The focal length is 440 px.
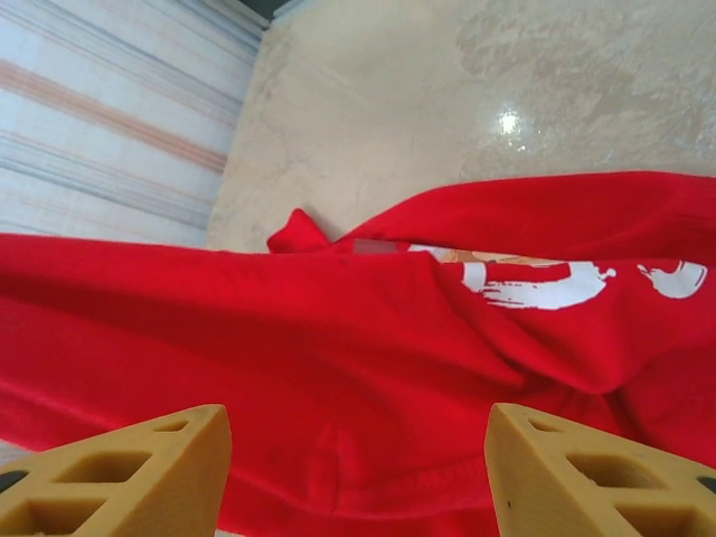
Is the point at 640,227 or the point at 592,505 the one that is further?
the point at 640,227

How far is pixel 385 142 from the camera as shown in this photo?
43.3 centimetres

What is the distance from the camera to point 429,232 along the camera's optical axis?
0.346m

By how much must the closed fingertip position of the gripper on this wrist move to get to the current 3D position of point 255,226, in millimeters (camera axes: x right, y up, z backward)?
(-136, 87, -503)

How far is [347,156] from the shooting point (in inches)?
18.79

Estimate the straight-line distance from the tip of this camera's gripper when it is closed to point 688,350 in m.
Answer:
0.187

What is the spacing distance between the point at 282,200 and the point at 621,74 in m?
0.387

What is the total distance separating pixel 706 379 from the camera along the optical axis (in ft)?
0.644

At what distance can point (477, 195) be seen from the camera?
1.078 ft

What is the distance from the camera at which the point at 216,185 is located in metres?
0.789

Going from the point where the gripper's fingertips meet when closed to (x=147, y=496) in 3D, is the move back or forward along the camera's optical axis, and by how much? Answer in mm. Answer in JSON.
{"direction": "back", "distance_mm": 33}

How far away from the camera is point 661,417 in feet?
0.661

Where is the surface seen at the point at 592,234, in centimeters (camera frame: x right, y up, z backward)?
(13.9, 1.8, -25.7)

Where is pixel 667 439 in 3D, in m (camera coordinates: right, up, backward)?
(0.142, -0.079, -0.199)

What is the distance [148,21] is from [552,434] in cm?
82.0

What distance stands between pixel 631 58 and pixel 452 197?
142 millimetres

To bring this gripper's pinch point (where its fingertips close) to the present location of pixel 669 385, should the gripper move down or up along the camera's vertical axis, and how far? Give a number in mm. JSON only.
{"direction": "down", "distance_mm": 22}

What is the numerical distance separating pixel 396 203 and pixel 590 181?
0.171 meters

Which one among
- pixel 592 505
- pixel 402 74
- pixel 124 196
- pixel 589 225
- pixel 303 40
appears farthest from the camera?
pixel 124 196

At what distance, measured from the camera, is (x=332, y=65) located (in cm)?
54.7

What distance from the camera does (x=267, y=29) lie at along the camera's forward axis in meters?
0.739

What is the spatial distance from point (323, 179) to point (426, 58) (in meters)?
0.166

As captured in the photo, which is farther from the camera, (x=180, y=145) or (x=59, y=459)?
(x=180, y=145)

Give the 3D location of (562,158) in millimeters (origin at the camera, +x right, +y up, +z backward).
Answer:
(138, 72, -292)

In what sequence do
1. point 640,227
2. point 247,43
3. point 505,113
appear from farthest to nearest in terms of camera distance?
point 247,43, point 505,113, point 640,227

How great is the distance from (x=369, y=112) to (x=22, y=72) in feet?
1.643
